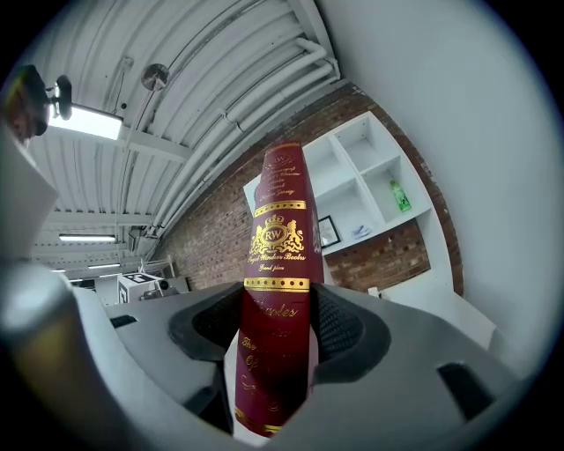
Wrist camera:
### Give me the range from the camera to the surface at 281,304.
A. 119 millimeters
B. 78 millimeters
B. 78 millimeters

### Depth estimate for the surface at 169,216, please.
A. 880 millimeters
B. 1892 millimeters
B. 1892 millimeters

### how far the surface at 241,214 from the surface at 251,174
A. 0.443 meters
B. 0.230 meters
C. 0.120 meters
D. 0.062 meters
A. 0.443 meters

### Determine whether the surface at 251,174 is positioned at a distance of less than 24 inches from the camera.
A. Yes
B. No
B. No

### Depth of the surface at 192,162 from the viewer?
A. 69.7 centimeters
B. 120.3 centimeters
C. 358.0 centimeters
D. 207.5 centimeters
B. 120.3 centimeters

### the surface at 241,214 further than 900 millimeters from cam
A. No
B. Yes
B. Yes

